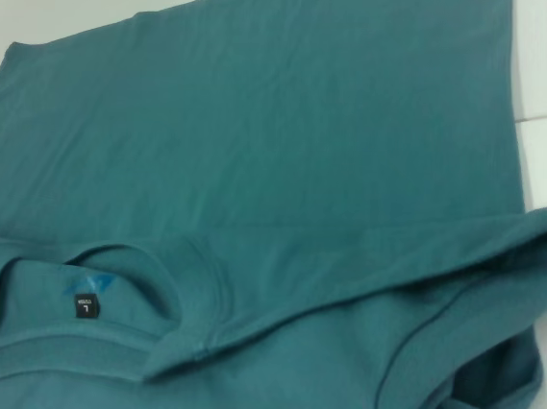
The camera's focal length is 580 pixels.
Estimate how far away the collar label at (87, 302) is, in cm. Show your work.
Actual span ≈ 1.5 cm
Edge pixels: (87, 294), (87, 318)
Span in pixels = 318 - 294 = 24 px
Depth = focal length · actual span / span in pixels = 580 · 1.5 / 24 = 36.2 cm
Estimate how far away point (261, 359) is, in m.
0.291
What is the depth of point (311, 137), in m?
0.400
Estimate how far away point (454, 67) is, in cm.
39.0
